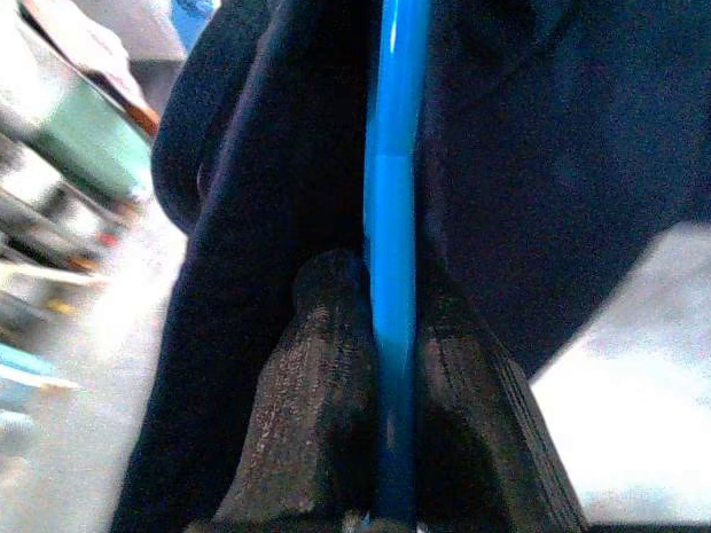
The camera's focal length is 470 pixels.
The spot at (437,383) lies at roughly 6 cm from the camera.
Relative to the camera, the spot at (401,402) sits at a depth of 6 cm.
In camera coordinates, the spot at (373,133) has a depth of 8 cm.
The spot at (364,295) has a depth from the camera of 7 cm.
The camera's distance to the spot at (267,289) comes out to 9 cm.
From the lens, the spot at (401,321) is about 7 cm away.
From where the picture was taken, the spot at (262,436) is about 6 cm away.
